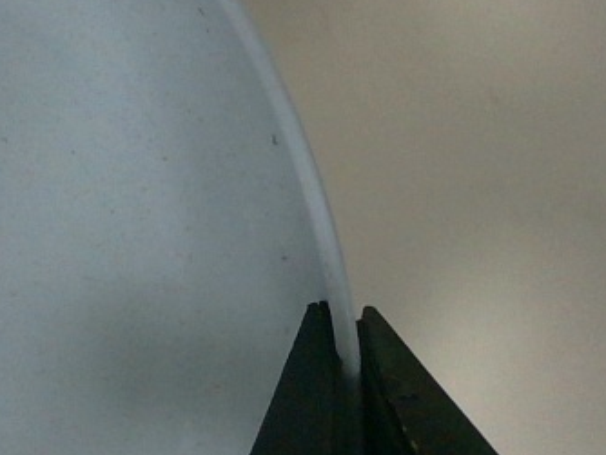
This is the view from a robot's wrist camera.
Q: Seen from the camera, which is farther off, the surface at (x=360, y=15) or the surface at (x=169, y=29)?
A) the surface at (x=360, y=15)
B) the surface at (x=169, y=29)
A: A
Q: Relative to the surface at (x=182, y=251), how far back does the surface at (x=577, y=397) sit?
A) 0.114 metres
B) 0.074 metres
A: A
Q: Compared with the surface at (x=550, y=151), is the surface at (x=205, y=202) closer to the camera?
A) No
B) Yes
A: B
Q: What is the distance between the camera and the surface at (x=242, y=144)?
A) 0.065 metres
B) 0.196 metres
C) 0.113 metres
A: C
Q: For the log: distance between the surface at (x=205, y=202) and the surface at (x=242, y=144) (metres)?
A: 0.012 metres.
